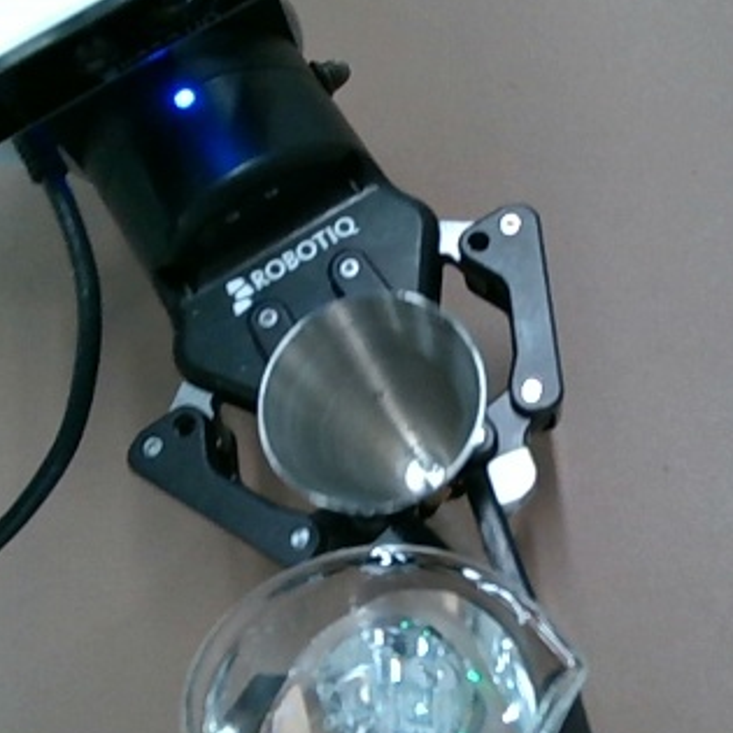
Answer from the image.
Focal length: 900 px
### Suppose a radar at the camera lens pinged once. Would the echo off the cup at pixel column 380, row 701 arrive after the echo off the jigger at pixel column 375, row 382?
no

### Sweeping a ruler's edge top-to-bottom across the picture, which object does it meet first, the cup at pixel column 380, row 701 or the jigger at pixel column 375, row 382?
the jigger

